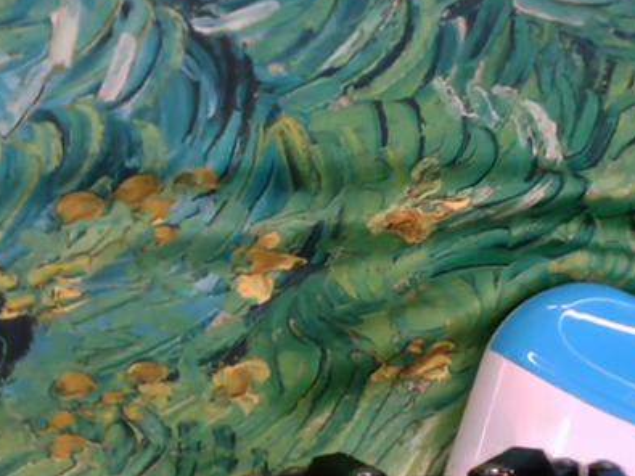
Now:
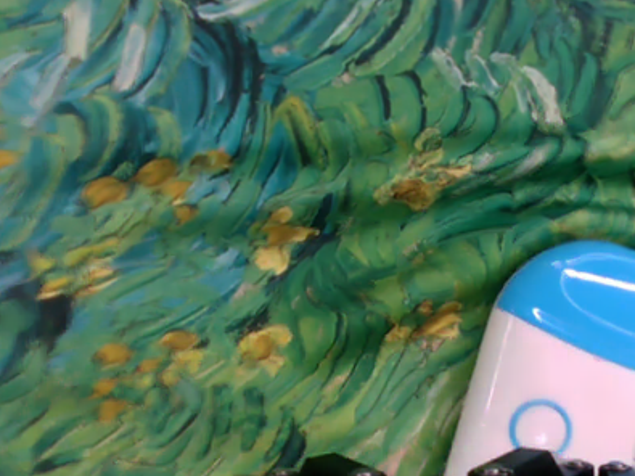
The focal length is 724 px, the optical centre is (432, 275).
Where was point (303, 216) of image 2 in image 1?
[291, 243]
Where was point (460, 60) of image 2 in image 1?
[461, 90]
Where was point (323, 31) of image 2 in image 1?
[322, 52]
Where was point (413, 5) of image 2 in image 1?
[416, 32]
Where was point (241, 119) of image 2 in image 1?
[232, 138]
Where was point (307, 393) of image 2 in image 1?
[283, 435]
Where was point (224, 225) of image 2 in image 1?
[206, 249]
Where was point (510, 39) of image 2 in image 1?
[512, 72]
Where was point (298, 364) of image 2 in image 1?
[275, 402]
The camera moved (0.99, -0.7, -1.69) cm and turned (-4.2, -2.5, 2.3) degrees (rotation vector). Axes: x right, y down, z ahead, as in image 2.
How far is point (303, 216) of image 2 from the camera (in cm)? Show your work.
Same point in image 1: (291, 243)
Lens distortion: small
Without the rotation = (291, 243) rotated by (4.2, 2.5, -2.3) degrees = (321, 195)
Shift in y = 195 - 216 = -21 px
Pixels from centre = 195 - 275 = -80 px
Depth = (focal length * move down - pixels from centre * move ahead) / shift = (724 * (-0.7) - (-80) * (-1.69)) / (-21) = (-506.8 - 135.2) / (-21) = -642 / (-21) = 30.6 cm
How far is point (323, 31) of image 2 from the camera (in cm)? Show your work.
Same point in image 1: (322, 52)
Lens distortion: small
Without the rotation = (322, 52) rotated by (4.2, 2.5, -2.3) degrees = (342, -2)
Shift in y = -2 - 31 = -33 px
Pixels from centre = -2 - 275 = -277 px
Depth = (focal length * move down - pixels from centre * move ahead) / shift = (724 * (-0.7) - (-277) * (-1.69)) / (-33) = (-506.8 - 468.13) / (-33) = -974.93 / (-33) = 29.5 cm
